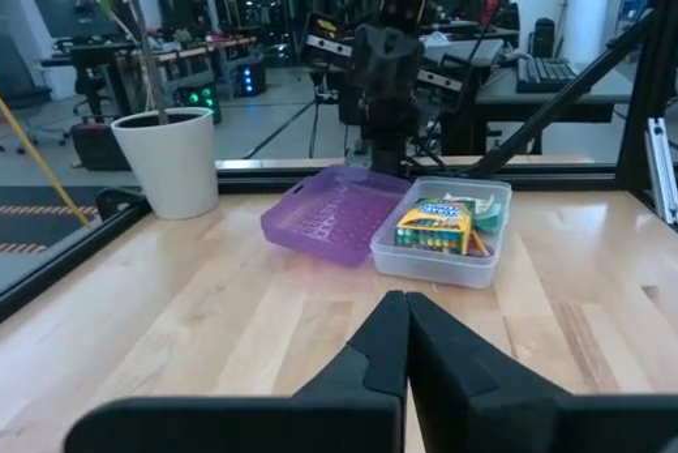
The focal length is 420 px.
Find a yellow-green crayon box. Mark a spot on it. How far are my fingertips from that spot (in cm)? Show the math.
Where the fingertips would meet: at (407, 313), depth ≈ 11.0 cm
Yellow-green crayon box: at (433, 229), depth ≈ 43.9 cm
Ahead = object depth - fingertip depth = 43.9 - 11.0 = 32.9 cm
Right of the fingertips ≈ 5.7 cm
Down from the fingertips ≈ -2.9 cm
Distance = sqrt(ahead^2 + right^2 + down^2) = sqrt(32.9^2 + 5.7^2 + (-2.9)^2) = 33.5 cm
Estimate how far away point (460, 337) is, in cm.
7.9
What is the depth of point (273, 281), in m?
0.46
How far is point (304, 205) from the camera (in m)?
0.55
